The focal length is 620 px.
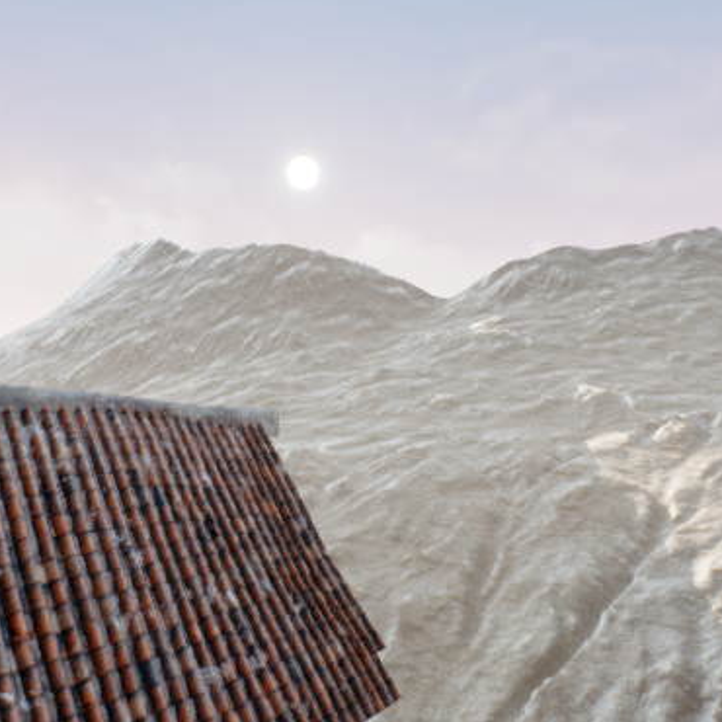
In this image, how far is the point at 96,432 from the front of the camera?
257 inches

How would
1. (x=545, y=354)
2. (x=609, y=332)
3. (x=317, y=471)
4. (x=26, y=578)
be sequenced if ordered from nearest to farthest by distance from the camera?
(x=26, y=578) < (x=317, y=471) < (x=545, y=354) < (x=609, y=332)

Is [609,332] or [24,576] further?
[609,332]

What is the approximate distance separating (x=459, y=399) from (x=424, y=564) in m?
30.1

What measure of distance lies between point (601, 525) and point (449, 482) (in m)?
9.98

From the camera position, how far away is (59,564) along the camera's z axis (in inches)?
206

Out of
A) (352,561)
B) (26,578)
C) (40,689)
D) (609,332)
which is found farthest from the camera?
(609,332)

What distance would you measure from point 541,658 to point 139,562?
26.7 m

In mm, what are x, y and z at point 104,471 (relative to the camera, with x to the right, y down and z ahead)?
(-2600, 1099, 6195)

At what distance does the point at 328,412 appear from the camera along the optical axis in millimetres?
65676

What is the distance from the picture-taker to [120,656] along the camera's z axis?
5.12 m

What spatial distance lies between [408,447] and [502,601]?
63.7 ft

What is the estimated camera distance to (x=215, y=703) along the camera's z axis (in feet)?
18.2

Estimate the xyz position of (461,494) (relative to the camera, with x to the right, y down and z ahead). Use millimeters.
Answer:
(6339, 8594, 42709)

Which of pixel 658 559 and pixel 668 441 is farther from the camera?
pixel 668 441

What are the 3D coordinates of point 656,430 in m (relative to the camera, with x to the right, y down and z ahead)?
(23.16, 5.26, 52.73)

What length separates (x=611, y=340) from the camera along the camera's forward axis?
264 feet

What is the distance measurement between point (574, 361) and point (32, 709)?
74.7m

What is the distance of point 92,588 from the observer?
5.36 m

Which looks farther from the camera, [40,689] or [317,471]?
[317,471]

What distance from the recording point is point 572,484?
42.4 meters

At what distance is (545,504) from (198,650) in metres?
38.0

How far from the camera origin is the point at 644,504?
4008 centimetres
